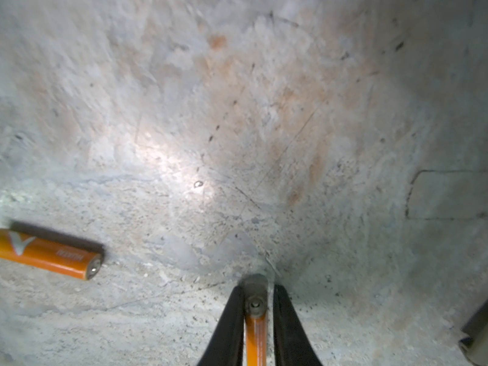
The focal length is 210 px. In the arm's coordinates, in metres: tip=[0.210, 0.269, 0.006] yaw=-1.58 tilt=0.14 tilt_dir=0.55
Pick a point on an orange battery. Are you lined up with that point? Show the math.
Orange battery: pixel (17, 247)
Where the gripper would land: (255, 294)
Gap right in the image ≈ -0.095 m
Gap up in the image ≈ 0.027 m
Image right, in the arm's axes = (cos(yaw), sin(yaw)) = (cos(-1.58), sin(-1.58)) = (-0.009, -1.000)
Image up, in the arm's axes = (-sin(yaw), cos(yaw)) = (1.000, -0.009)
Move = gap right * image right + gap up * image up = -0.095 * (-0.009, -1.000) + 0.027 * (1.000, -0.009) = (0.028, 0.095) m
Target = tip + move = (0.210, 0.269) + (0.028, 0.095) = (0.238, 0.364) m
Length of the move = sqrt(0.028^2 + 0.095^2) = 0.099 m
Lined up (within 0.02 m)? 0.099 >= 0.02, so no
